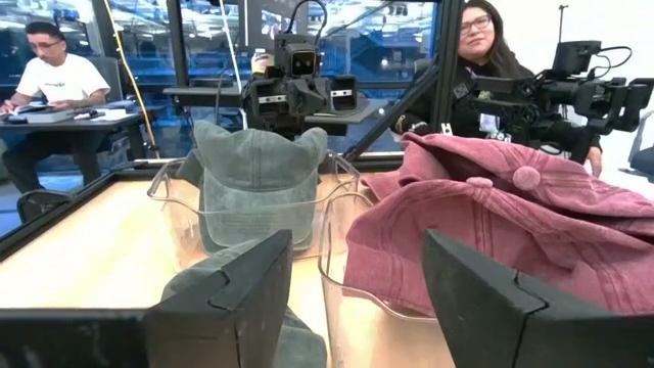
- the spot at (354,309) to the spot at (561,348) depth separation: 0.297 m
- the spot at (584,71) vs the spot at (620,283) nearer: The spot at (620,283)
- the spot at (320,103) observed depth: 0.526 m
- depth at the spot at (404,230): 0.253 m
